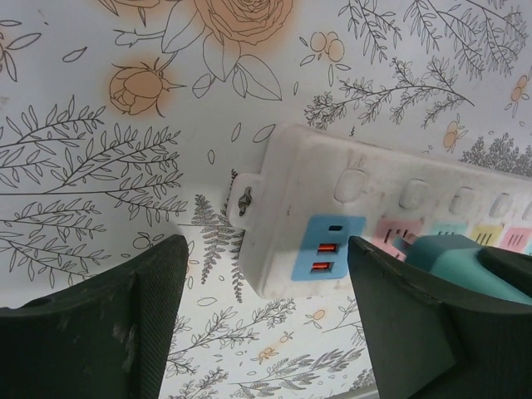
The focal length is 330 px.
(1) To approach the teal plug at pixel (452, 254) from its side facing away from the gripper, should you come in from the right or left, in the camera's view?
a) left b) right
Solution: b) right
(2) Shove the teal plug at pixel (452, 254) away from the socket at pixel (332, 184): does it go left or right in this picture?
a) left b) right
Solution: b) right
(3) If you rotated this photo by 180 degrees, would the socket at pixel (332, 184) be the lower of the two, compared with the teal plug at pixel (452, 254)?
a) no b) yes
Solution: b) yes
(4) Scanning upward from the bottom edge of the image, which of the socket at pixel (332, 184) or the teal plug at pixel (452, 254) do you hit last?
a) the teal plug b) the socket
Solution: b) the socket
